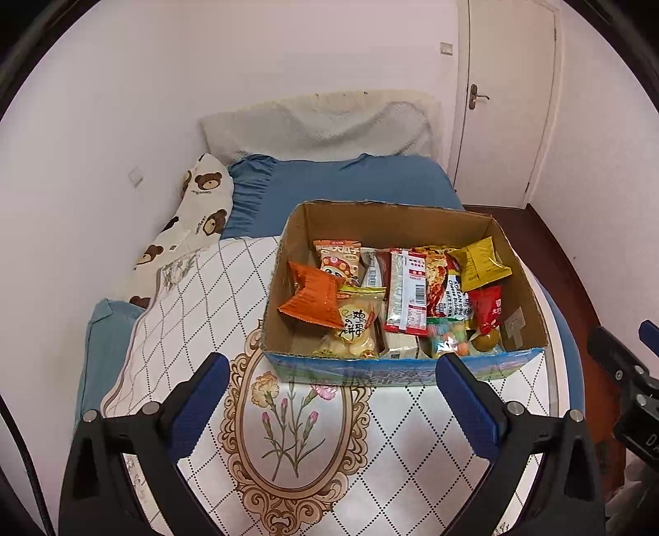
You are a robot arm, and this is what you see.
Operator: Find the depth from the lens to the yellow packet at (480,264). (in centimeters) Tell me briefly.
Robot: Approximately 32.8 cm.
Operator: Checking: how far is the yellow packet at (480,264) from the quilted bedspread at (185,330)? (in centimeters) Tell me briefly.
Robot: 49.6 cm or so.
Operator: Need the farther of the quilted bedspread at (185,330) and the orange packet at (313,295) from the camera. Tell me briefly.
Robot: Looks like the quilted bedspread.
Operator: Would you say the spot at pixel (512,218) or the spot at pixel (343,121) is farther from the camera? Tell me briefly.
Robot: The spot at pixel (512,218) lies farther out.
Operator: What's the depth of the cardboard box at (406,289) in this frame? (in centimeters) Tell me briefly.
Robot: 34.7 cm or so.
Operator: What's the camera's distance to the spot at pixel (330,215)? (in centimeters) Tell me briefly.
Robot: About 39.4 cm from the camera.
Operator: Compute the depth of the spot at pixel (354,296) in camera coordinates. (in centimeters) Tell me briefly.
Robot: It's about 35.3 cm away.
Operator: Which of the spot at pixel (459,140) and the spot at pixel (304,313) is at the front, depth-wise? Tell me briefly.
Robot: The spot at pixel (304,313) is closest.
